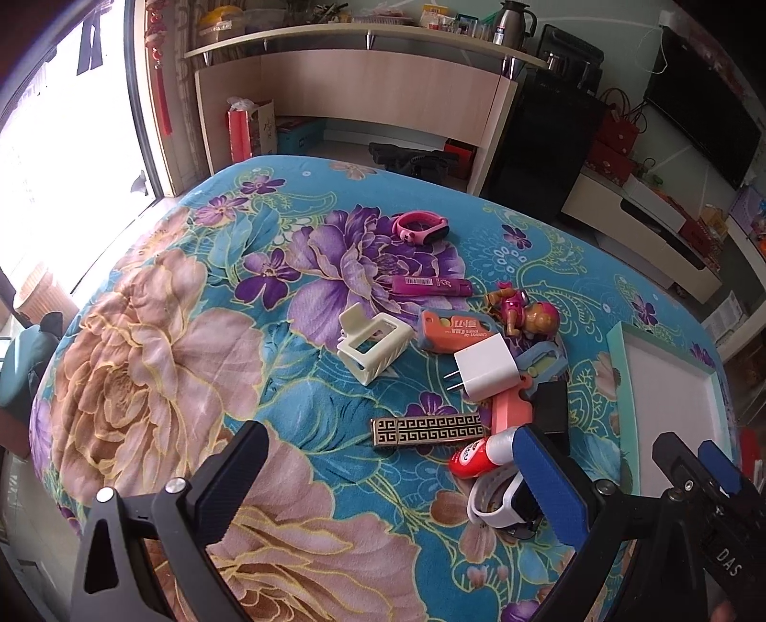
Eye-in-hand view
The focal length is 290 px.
The gold patterned bar measures 0.021 metres across.
Given the flowered blanket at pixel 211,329 and the red glue stick at pixel 493,452, the farther one from the lens is the flowered blanket.
The estimated depth of the gold patterned bar from the camera is 0.199 metres.
The camera is separated from the magenta marker by 0.279 metres.
